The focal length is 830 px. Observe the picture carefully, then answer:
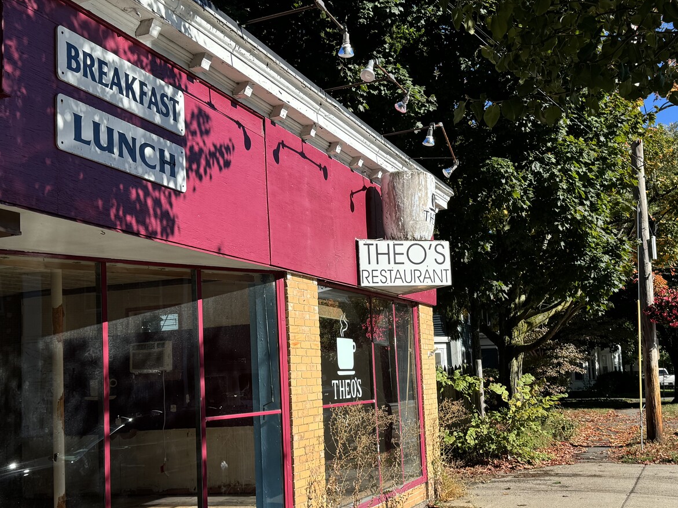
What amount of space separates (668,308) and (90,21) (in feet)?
84.1

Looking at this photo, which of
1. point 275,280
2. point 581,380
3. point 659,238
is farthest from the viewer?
point 581,380

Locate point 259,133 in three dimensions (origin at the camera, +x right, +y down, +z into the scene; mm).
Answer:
(-755, -1141, 8007)

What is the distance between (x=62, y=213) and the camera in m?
5.24

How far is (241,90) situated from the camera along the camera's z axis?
301 inches

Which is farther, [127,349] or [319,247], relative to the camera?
[319,247]

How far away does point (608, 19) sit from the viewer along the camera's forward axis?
6.01 meters

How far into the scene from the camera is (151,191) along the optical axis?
20.3 ft

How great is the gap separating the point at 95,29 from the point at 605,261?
1274 cm

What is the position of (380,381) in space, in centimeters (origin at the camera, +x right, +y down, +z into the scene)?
(53, 166, 1066)

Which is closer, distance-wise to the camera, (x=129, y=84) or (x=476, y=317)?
(x=129, y=84)

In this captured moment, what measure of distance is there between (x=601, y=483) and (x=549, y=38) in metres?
9.11

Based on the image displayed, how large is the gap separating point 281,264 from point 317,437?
1.88 meters

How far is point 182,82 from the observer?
22.5 ft

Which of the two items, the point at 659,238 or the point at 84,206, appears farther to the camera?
the point at 659,238

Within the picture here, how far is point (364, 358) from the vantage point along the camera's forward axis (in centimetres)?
1026

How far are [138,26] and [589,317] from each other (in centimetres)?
2220

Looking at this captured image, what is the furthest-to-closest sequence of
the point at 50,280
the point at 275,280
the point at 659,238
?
the point at 659,238
the point at 275,280
the point at 50,280

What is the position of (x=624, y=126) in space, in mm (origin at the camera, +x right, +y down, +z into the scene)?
(5751, -2560, 16657)

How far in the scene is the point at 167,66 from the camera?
6.66 m

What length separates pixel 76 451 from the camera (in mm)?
6116

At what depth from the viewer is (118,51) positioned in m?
6.08

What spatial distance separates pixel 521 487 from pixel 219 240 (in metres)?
7.79
